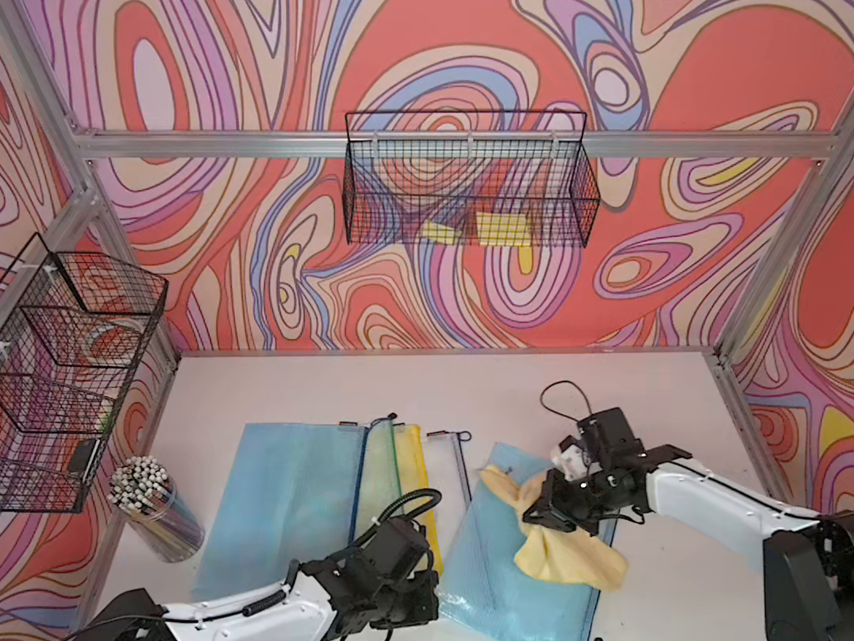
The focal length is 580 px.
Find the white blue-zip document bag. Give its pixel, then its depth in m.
(449, 455), 1.068 m
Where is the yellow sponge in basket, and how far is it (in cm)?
(506, 224), 93.0 cm
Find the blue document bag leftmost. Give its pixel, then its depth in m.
(286, 497), 1.013 m
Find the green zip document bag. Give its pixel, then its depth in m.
(379, 485), 1.012 m
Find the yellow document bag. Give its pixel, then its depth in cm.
(410, 458), 105.2 cm
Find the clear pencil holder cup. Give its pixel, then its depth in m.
(143, 490), 0.809 m
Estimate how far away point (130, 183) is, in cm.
97.5
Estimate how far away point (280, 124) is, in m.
0.92
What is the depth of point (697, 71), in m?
0.85
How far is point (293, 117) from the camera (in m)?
0.91
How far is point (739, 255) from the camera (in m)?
1.10
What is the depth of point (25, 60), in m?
0.79
